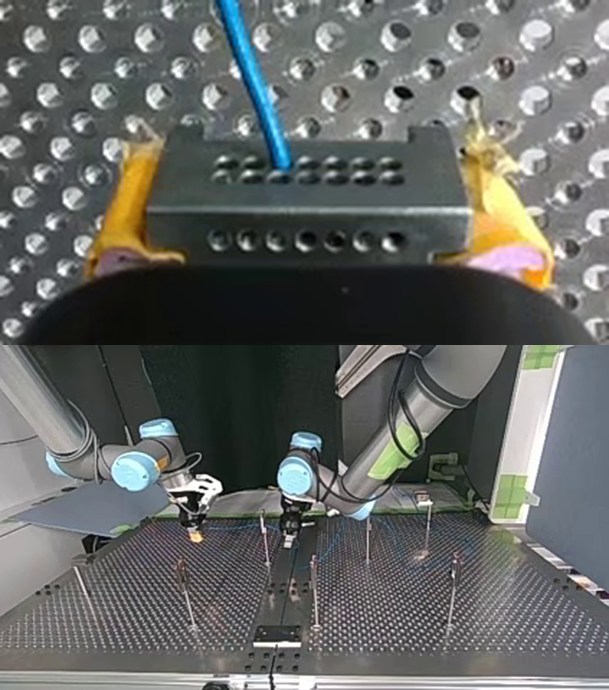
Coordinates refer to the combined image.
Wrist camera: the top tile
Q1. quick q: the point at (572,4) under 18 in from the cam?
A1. yes

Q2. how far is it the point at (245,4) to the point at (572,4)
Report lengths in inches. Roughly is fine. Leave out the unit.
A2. 4

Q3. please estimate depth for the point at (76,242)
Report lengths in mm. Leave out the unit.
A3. 324

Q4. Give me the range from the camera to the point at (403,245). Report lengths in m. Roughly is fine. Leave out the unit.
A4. 0.11

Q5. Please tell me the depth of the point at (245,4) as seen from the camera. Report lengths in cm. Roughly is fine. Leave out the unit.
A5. 26

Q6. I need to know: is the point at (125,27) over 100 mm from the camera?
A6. yes

